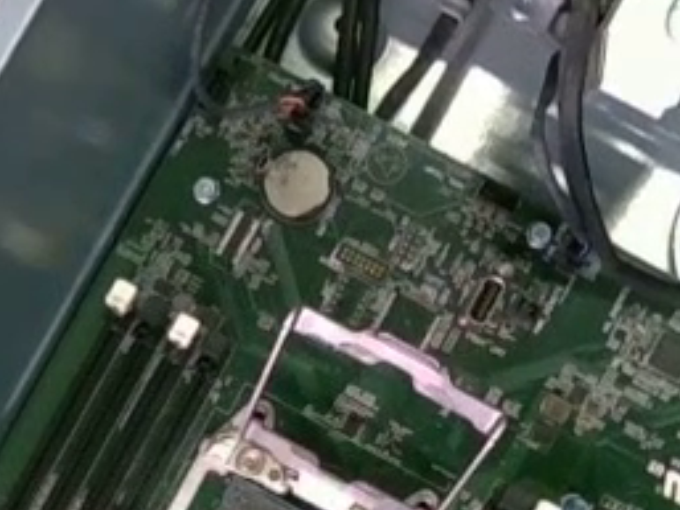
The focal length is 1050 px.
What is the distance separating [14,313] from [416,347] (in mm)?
116

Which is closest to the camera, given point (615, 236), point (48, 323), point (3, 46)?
point (3, 46)

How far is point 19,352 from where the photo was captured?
28.9 cm

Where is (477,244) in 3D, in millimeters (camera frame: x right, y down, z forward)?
(41, -3, 319)

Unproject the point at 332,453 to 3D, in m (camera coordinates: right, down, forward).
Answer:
(-0.002, 0.059, 0.308)

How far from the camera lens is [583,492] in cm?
30.8

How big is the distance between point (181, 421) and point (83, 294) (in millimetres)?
49

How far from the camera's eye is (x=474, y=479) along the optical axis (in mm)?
308

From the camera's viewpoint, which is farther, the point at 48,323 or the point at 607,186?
the point at 607,186

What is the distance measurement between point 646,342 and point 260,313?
11.6cm

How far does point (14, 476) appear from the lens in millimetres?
307

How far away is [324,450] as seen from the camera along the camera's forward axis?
308 mm

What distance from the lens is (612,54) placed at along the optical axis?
0.791 ft

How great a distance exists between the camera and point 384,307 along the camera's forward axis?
315 millimetres

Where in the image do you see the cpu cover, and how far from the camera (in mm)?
(371, 371), 312 mm

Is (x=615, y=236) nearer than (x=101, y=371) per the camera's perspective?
No

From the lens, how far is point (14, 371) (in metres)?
0.291

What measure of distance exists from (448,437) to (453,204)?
0.229 ft
